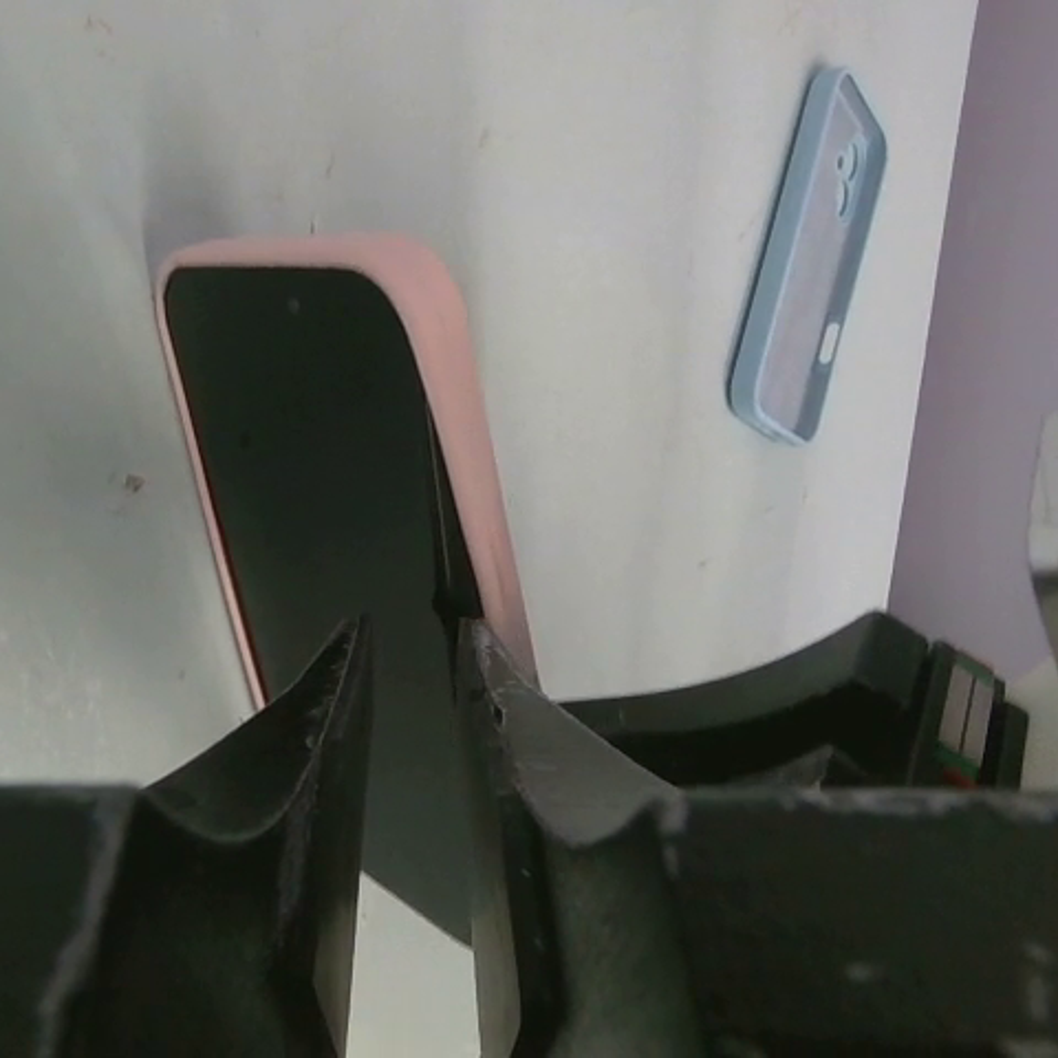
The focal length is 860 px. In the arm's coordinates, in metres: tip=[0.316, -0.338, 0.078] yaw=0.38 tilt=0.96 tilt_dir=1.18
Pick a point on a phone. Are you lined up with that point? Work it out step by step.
Phone: at (322, 373)
Spot straight below the gripper: (231, 572)
Offset right in the image ≈ -0.006 m (measured in the arm's xy plane; from this camera angle, the point appears right of the landing spot)
Offset up in the image ≈ 0.045 m
Image right, in the arm's axes = (cos(yaw), sin(yaw)) = (cos(0.38), sin(0.38)) = (0.929, 0.371)
Image up, in the arm's axes = (-sin(yaw), cos(yaw)) = (-0.371, 0.929)
Move = offset right × image right + offset up × image up = -0.006 × (0.929, 0.371) + 0.045 × (-0.371, 0.929) = (-0.022, 0.040) m
Target = tip + move = (0.316, -0.338) + (-0.022, 0.040) = (0.294, -0.298) m
Length of the move = √((-0.022)² + 0.040²) = 0.046 m
Lined up (within 0.02 m)? 0.046 ≥ 0.02, so no
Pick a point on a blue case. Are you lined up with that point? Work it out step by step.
Blue case: at (807, 270)
Spot straight below the gripper: (231, 572)
Offset right in the image ≈ 0.301 m
Offset up in the image ≈ 0.072 m
Image right, in the arm's axes = (cos(yaw), sin(yaw)) = (cos(0.38), sin(0.38)) = (0.929, 0.371)
Image up, in the arm's axes = (-sin(yaw), cos(yaw)) = (-0.371, 0.929)
Move = offset right × image right + offset up × image up = 0.301 × (0.929, 0.371) + 0.072 × (-0.371, 0.929) = (0.253, 0.179) m
Target = tip + move = (0.316, -0.338) + (0.253, 0.179) = (0.569, -0.159) m
Length of the move = √(0.253² + 0.179²) = 0.310 m
Lined up (within 0.02 m)? 0.310 ≥ 0.02, so no
